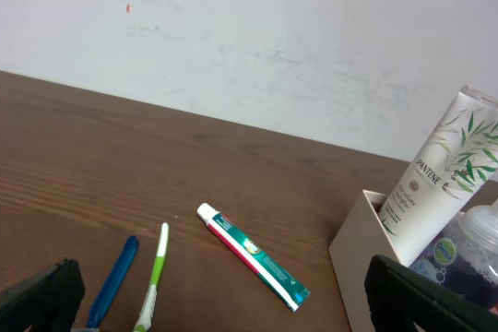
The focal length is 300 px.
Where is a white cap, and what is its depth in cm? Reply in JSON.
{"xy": [207, 212], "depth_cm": 34.0}
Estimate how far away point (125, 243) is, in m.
0.293
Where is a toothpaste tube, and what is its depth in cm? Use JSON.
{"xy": [287, 287], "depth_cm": 28.6}
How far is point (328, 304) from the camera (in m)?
0.292
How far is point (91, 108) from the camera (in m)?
0.541
